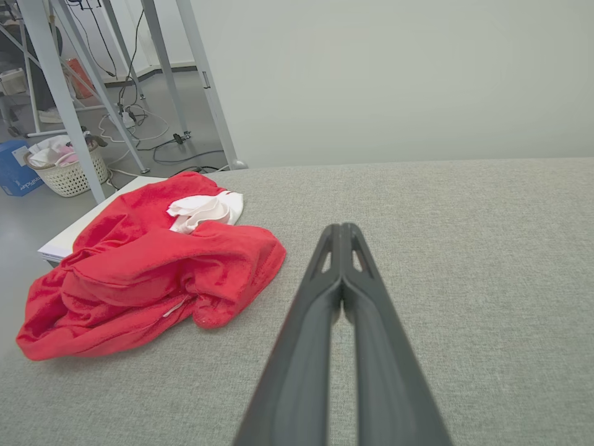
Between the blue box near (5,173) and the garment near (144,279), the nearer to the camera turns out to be the garment.
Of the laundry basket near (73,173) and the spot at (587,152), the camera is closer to the spot at (587,152).
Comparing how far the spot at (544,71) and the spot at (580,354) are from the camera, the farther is the spot at (544,71).
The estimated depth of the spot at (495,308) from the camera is 22.6 cm.
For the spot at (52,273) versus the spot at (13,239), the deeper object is the spot at (13,239).
